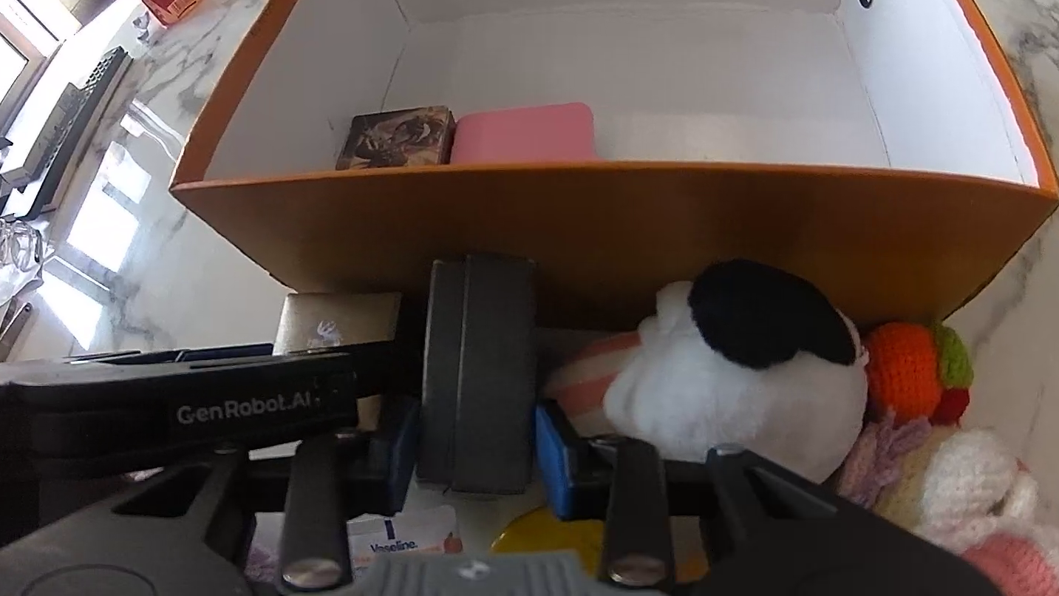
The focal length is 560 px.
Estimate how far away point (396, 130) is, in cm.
28.2
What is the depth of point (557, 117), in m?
0.259
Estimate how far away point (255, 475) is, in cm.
8.4
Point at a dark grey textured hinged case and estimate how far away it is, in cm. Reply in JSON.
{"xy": [479, 371], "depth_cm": 13.8}
